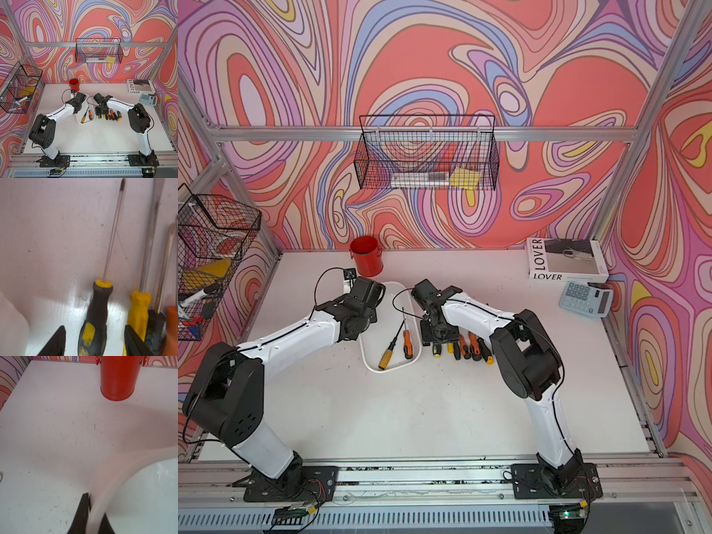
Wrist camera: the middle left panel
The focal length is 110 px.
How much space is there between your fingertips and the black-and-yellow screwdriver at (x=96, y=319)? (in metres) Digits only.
0.012
